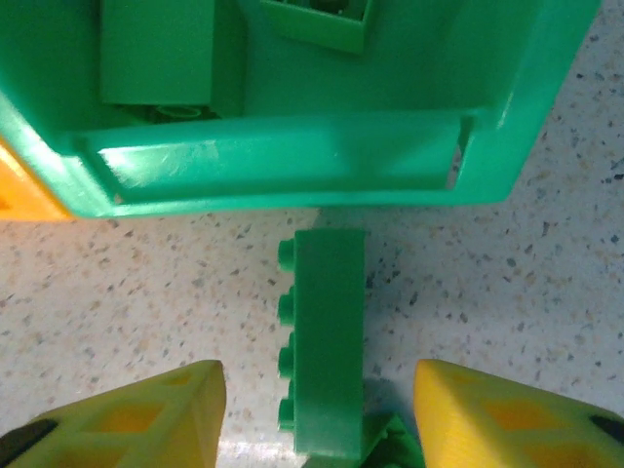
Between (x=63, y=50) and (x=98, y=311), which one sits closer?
(x=63, y=50)

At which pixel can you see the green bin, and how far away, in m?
[293,161], 0.095 m

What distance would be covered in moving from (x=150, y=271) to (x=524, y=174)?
13.7 cm

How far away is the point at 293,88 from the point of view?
0.130 m

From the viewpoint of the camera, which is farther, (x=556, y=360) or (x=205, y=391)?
(x=556, y=360)

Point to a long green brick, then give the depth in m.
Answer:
[331, 341], 0.105 m

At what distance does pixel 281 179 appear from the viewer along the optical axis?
0.099 metres

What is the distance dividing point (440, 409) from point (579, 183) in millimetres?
95

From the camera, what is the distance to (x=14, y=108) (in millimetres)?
80

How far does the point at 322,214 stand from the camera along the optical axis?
0.442 ft

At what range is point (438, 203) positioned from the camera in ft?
0.333

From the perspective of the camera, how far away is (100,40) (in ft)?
0.339

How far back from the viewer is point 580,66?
0.123 m

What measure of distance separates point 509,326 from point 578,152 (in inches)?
2.43

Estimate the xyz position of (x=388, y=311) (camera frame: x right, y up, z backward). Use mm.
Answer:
(26, -26, -134)

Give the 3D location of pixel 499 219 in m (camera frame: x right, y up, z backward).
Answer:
(0.063, 0.006, -0.128)

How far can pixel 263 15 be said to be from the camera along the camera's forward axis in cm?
12.9

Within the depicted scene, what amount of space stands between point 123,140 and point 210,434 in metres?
0.070

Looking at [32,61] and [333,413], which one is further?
[333,413]
